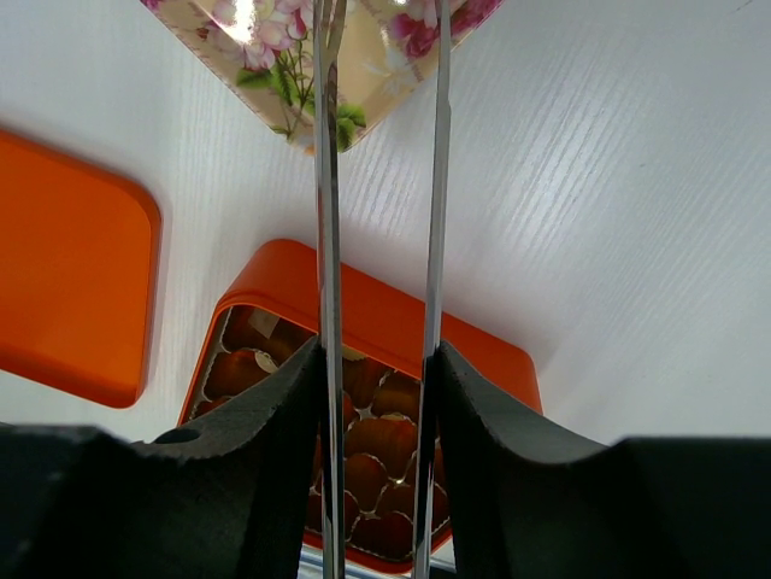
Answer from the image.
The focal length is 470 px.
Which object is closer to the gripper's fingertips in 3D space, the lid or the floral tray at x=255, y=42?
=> The floral tray.
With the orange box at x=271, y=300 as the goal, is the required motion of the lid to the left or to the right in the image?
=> Right.
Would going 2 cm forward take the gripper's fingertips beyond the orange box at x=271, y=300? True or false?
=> False.
